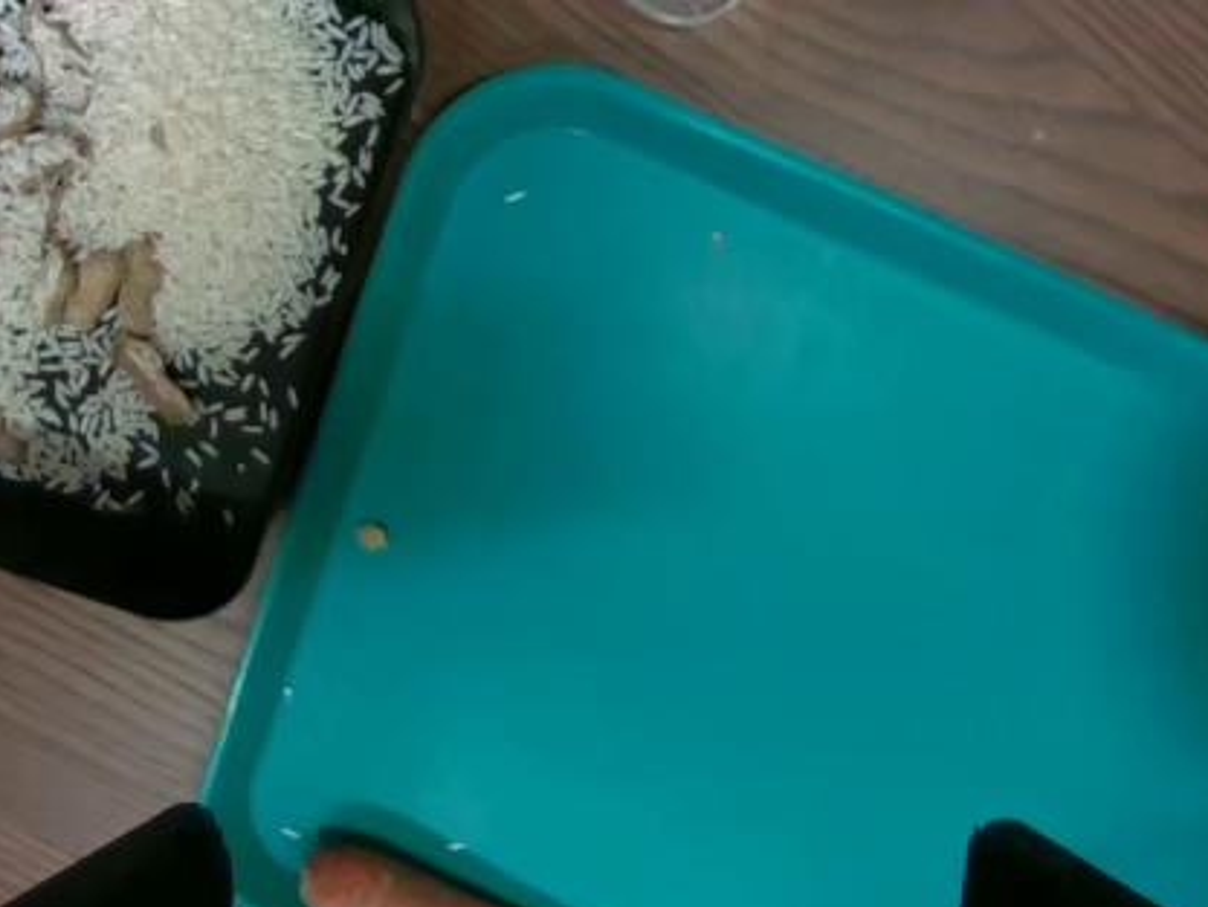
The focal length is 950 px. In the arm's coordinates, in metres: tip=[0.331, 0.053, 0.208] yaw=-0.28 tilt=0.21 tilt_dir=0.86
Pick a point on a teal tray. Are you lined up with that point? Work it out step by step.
Teal tray: pixel (890, 560)
Spot straight below the gripper: (540, 453)
Error right in the image ~ 0.118 m
Error up in the image ~ -0.038 m
Image right, in the arm's axes = (cos(yaw), sin(yaw)) = (cos(-0.28), sin(-0.28)) = (0.961, -0.276)
Image up, in the arm's axes = (-sin(yaw), cos(yaw)) = (0.276, 0.961)
Move = error right * image right + error up * image up = 0.118 * (0.961, -0.276) + (-0.038) * (0.276, 0.961) = (0.103, -0.069) m
New position = tip + move = (0.331, 0.053) + (0.103, -0.069) = (0.434, -0.016) m
Distance to move = sqrt(0.103**2 + (-0.069)**2) = 0.124 m
Lined up (within 0.02 m)? 0.124 >= 0.02, so no
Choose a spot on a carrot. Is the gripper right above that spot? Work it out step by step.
Carrot: pixel (375, 896)
Spot straight below the gripper: (540, 453)
Error right in the image ~ -0.057 m
Error up in the image ~ -0.146 m
Image right, in the arm's axes = (cos(yaw), sin(yaw)) = (cos(-0.28), sin(-0.28)) = (0.961, -0.276)
Image up, in the arm's axes = (-sin(yaw), cos(yaw)) = (0.276, 0.961)
Move = error right * image right + error up * image up = -0.057 * (0.961, -0.276) + (-0.146) * (0.276, 0.961) = (-0.095, -0.125) m
New position = tip + move = (0.331, 0.053) + (-0.095, -0.125) = (0.236, -0.072) m
Distance to move = sqrt((-0.095)**2 + (-0.125)**2) = 0.157 m
Lined up (within 0.02 m)? 0.157 >= 0.02, so no
